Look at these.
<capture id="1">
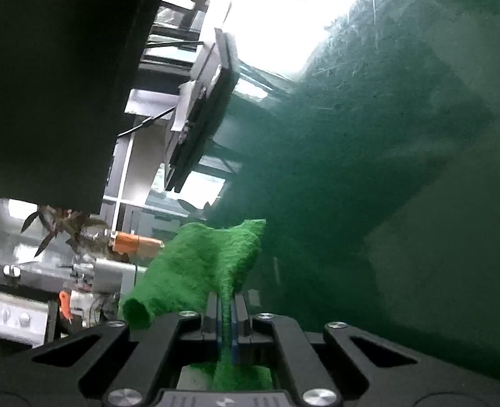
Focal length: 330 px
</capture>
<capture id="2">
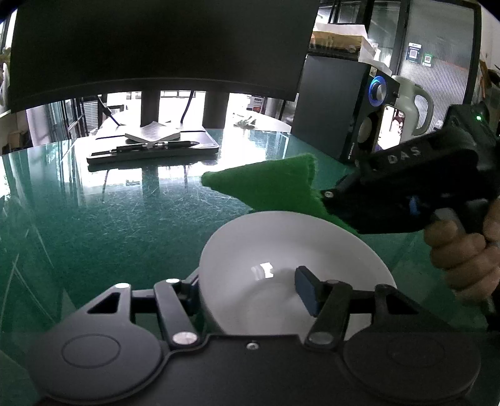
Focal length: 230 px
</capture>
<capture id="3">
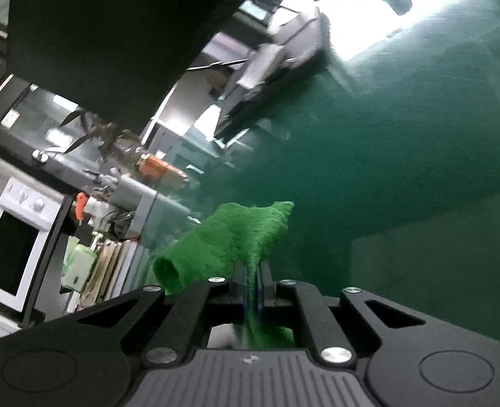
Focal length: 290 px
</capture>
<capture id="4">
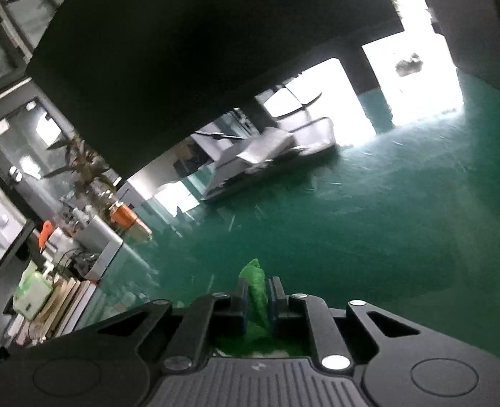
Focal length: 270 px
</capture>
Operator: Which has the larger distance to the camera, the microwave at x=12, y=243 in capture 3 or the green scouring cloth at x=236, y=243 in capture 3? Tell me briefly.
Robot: The microwave is deeper.
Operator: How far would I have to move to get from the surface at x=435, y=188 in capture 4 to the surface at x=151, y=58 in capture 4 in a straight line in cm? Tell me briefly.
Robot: Estimated: 35.9cm.
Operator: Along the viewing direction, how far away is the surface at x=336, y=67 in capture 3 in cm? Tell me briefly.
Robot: Maybe 25.3cm.
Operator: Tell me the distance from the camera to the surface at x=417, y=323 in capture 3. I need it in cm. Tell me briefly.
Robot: It's about 6.7cm away.
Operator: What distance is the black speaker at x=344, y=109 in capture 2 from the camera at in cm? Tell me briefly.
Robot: That's 42.0cm.
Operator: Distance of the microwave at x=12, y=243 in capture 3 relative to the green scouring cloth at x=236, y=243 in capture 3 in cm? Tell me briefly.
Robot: That's roughly 100.1cm.
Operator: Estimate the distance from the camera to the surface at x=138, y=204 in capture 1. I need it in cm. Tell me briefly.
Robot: Close to 151.8cm.
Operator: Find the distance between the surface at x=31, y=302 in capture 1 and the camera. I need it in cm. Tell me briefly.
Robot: 97.9cm.
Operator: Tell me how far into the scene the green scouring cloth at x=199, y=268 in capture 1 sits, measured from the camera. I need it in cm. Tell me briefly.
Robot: About 15.3cm.
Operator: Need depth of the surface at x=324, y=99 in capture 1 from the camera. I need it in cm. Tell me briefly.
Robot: Maybe 17.2cm.
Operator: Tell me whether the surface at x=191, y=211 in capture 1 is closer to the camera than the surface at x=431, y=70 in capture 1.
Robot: Nope.
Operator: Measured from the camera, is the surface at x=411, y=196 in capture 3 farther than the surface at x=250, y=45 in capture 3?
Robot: Nope.
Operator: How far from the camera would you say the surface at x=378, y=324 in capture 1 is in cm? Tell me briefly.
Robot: The depth is 10.7cm.
